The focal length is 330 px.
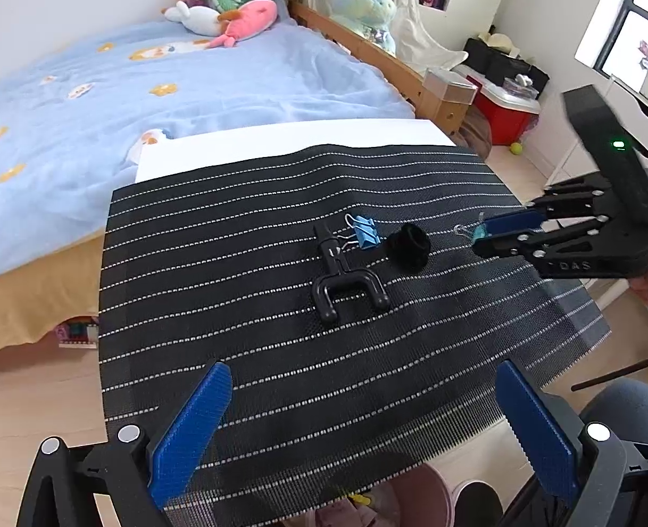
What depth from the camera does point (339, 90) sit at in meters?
0.556

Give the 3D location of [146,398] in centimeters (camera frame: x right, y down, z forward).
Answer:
(-11.2, 8.0, 16.8)

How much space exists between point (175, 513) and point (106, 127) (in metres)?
0.597

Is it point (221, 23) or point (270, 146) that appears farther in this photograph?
point (221, 23)

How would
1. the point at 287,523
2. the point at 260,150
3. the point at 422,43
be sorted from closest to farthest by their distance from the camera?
1. the point at 260,150
2. the point at 287,523
3. the point at 422,43

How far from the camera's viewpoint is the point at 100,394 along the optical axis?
1.870ft

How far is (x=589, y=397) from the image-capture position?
2.188ft

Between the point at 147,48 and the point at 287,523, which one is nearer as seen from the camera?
the point at 287,523

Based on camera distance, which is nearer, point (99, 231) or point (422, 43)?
point (99, 231)

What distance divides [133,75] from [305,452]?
91.2 centimetres

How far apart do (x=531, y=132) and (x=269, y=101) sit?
1524 mm

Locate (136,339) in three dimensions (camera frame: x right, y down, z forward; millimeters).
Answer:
(-127, 49, 191)

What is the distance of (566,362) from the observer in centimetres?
20.7

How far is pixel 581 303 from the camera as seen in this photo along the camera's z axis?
0.817ft

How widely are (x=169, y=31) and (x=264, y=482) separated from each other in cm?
133.7

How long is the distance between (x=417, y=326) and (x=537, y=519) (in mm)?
284

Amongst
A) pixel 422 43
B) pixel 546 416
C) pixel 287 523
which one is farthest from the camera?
pixel 422 43

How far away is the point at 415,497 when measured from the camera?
1.430ft

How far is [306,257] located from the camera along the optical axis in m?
0.246

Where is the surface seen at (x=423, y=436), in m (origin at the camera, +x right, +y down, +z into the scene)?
(0.057, 0.104, 0.170)

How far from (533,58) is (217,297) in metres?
1.841

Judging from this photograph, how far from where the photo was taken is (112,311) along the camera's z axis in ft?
0.659

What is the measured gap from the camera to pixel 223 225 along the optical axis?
25.8cm
